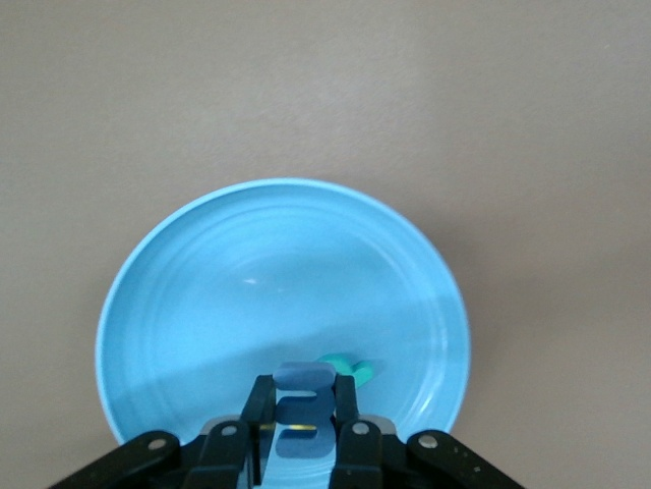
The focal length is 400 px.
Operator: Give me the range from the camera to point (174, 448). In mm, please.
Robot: 109 millimeters
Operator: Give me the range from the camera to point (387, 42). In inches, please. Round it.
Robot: 9 inches
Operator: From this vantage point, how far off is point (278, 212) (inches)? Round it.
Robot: 8 inches
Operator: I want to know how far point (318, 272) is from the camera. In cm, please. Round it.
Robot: 23 centimeters
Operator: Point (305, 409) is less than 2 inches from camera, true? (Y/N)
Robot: N
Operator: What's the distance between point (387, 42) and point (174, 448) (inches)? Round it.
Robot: 9 inches
